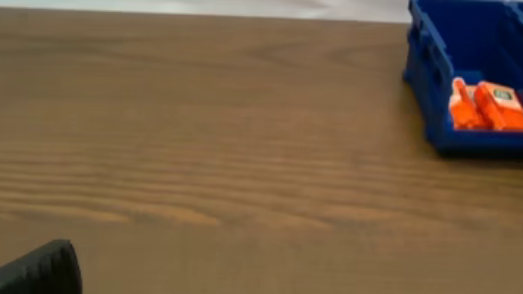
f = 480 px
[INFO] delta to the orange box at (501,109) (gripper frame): 146 millimetres right, 106 millimetres down, 279 millimetres forward
